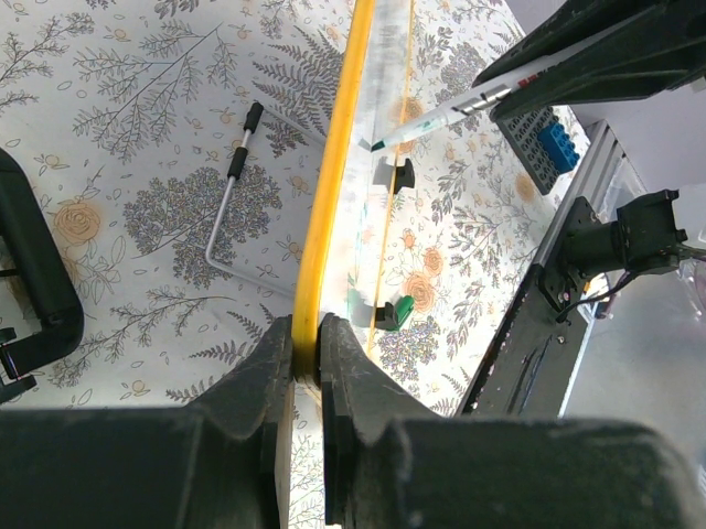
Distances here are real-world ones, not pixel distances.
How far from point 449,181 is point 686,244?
25.8 cm

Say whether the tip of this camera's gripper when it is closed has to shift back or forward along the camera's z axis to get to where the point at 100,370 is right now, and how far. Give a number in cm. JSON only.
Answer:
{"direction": "forward", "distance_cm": 14.0}

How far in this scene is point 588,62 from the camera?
0.190 metres

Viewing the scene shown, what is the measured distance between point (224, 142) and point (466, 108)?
0.229 metres

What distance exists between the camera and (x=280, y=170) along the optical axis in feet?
1.332

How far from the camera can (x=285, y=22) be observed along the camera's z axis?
1.467 ft

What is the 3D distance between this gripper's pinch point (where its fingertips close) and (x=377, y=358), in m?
0.290

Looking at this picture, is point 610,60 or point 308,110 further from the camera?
point 308,110

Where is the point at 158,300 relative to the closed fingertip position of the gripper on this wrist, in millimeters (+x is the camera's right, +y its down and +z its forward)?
(-122, 5, 171)

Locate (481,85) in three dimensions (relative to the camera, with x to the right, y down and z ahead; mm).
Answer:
(56, -79, 212)

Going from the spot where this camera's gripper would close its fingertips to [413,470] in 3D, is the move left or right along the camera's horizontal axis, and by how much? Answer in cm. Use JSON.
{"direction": "right", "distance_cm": 1.7}

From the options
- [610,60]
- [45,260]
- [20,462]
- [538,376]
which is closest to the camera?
[20,462]

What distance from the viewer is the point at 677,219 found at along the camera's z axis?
536 mm

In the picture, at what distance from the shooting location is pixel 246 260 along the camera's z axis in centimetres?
36.8

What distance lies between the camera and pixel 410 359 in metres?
0.453

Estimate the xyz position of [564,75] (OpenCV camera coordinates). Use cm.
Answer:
(8.4, -7.6, 19.6)

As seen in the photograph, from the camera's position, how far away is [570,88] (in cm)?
20.9

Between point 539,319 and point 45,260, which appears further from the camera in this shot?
point 539,319

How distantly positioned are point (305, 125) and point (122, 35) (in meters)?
0.163

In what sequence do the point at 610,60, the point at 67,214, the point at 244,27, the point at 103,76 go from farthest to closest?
the point at 244,27 → the point at 103,76 → the point at 67,214 → the point at 610,60

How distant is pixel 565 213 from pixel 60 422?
0.729 m

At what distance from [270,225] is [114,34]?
18.4cm

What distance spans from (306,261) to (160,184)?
25.7 cm

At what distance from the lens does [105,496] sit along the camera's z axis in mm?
29

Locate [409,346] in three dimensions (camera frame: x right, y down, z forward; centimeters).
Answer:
(5.3, 7.8, 45.5)

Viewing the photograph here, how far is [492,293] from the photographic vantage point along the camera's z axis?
55.2 cm

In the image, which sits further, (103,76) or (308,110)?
(308,110)
